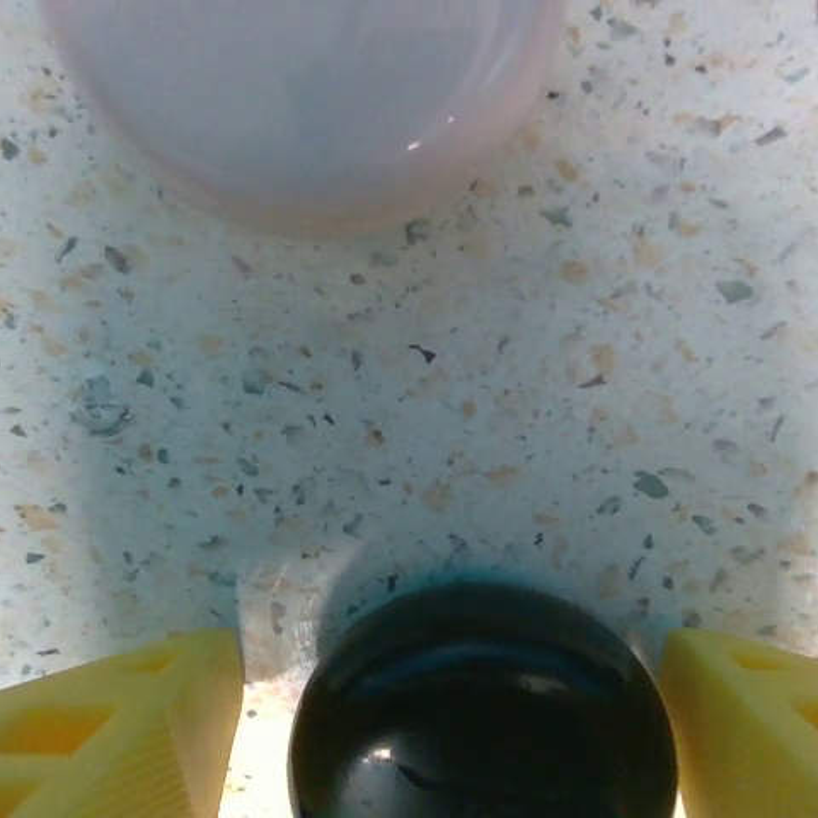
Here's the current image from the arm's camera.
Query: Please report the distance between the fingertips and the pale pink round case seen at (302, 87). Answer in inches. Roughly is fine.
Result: 3 in, roughly.
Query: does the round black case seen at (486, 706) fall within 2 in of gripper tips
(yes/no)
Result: Yes
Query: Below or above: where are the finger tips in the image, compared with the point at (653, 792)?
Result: The finger tips appear above the point at (653, 792) in the image.
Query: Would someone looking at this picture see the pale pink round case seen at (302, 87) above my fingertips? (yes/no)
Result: Yes.
